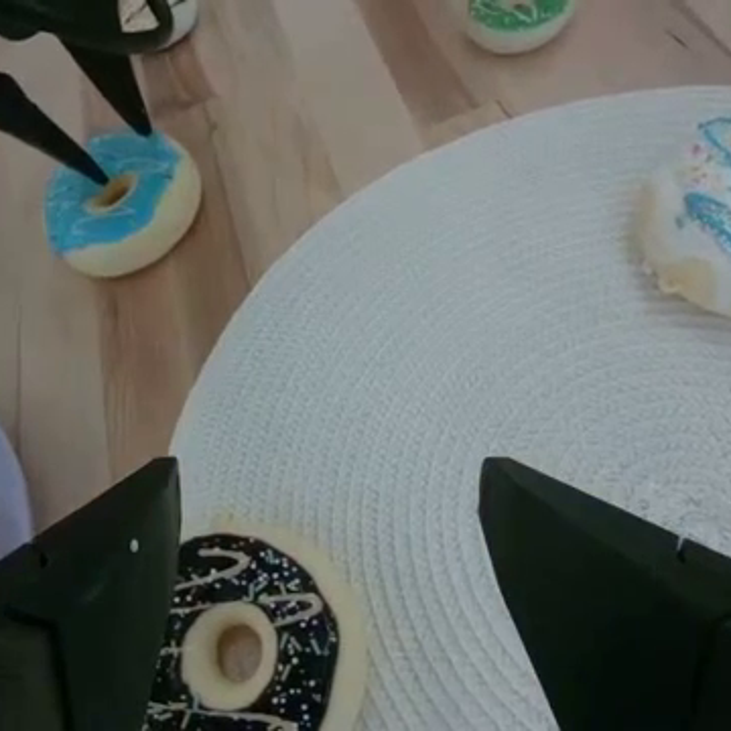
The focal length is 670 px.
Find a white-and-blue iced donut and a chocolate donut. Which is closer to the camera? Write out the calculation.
White-and-blue iced donut: at (118, 222), depth: about 30.8 cm
Chocolate donut: at (258, 585), depth: about 20.8 cm
Depths: 20.8 < 30.8
Closer: chocolate donut
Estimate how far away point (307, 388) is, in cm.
26.7
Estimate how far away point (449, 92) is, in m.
0.32
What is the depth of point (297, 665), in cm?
19.3
